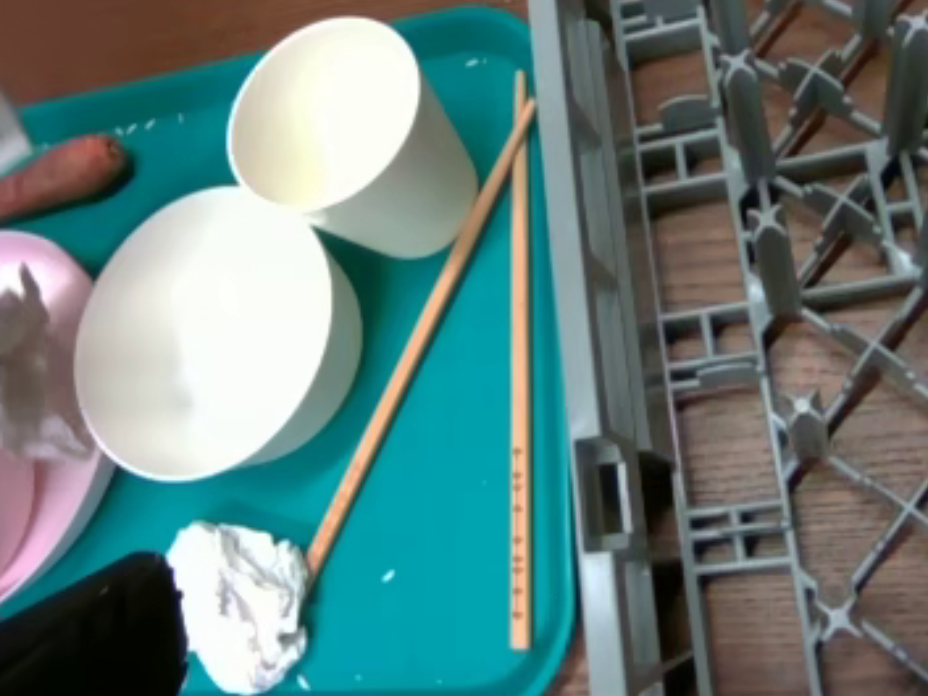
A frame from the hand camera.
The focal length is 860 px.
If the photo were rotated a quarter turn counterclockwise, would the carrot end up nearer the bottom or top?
bottom

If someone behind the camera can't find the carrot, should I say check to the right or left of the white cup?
left

